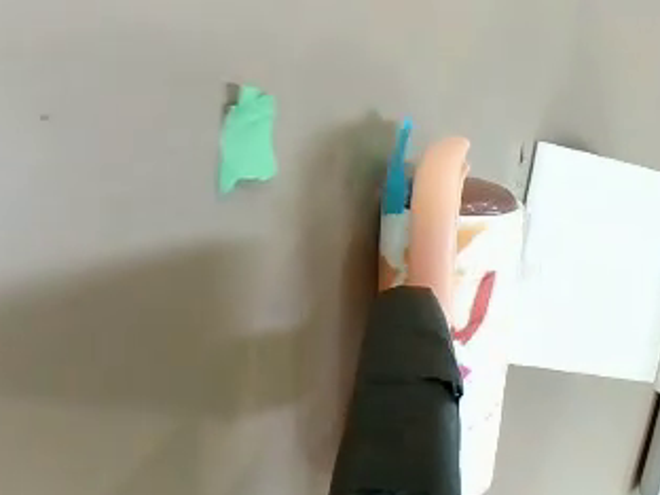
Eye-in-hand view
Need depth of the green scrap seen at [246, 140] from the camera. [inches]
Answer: 7.4
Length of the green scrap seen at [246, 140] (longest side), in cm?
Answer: 2.5
